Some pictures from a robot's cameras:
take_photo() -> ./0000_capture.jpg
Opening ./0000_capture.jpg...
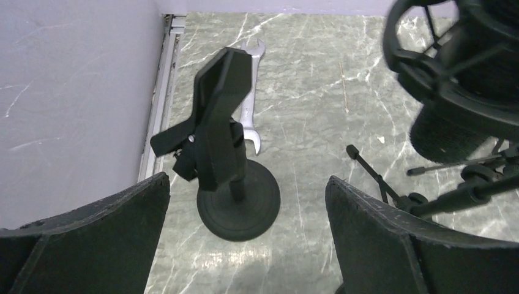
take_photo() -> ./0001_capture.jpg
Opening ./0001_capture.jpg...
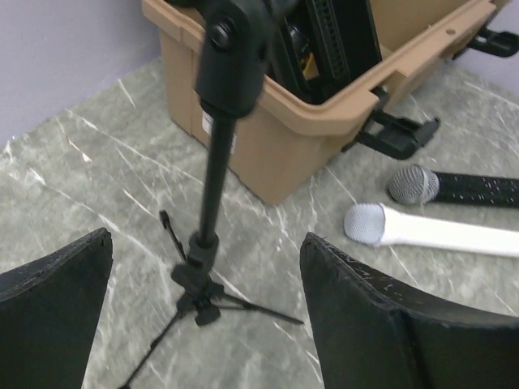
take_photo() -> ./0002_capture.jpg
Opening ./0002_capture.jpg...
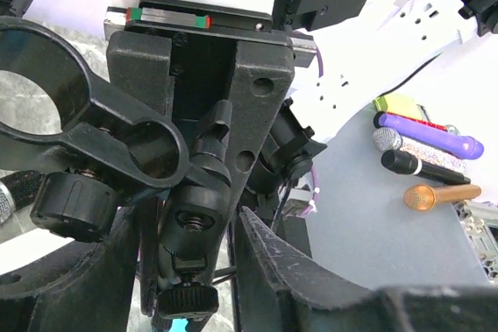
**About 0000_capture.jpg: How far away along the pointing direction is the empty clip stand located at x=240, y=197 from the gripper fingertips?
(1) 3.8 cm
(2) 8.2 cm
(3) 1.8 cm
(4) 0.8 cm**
2

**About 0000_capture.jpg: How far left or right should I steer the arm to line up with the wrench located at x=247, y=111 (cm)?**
1.4 cm left

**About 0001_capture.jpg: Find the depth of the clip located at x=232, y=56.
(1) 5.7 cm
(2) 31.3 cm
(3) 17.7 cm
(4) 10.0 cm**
4

